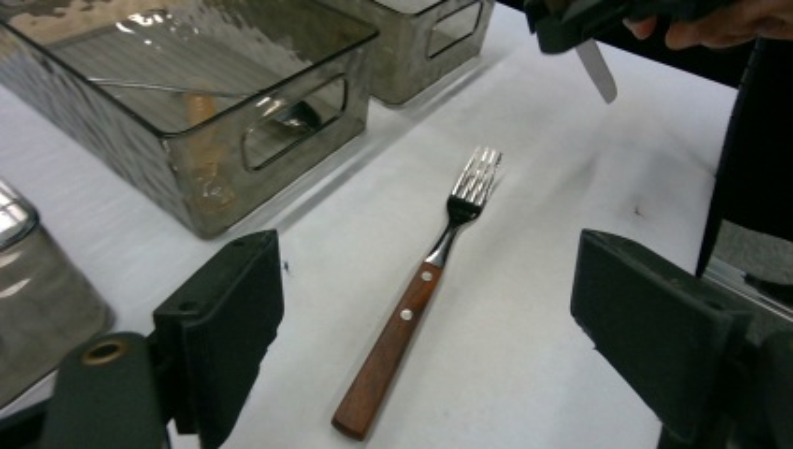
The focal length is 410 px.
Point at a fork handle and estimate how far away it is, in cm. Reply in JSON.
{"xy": [360, 406], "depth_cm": 17.6}
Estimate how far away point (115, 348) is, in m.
0.062
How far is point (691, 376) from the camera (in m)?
0.067
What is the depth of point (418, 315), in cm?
20.9
